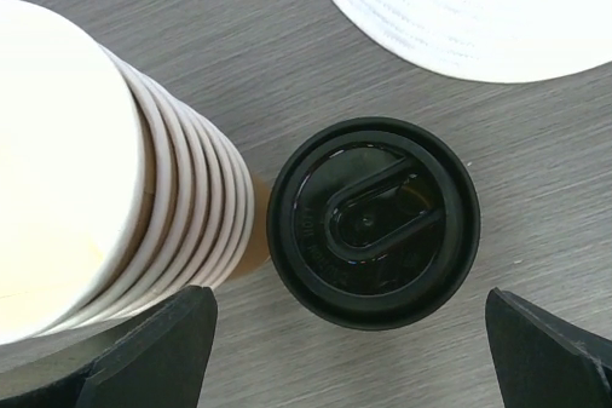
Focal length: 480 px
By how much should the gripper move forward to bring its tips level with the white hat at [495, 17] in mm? around 185 mm
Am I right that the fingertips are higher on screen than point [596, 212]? no
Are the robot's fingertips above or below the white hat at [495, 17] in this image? below
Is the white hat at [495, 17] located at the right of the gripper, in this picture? yes
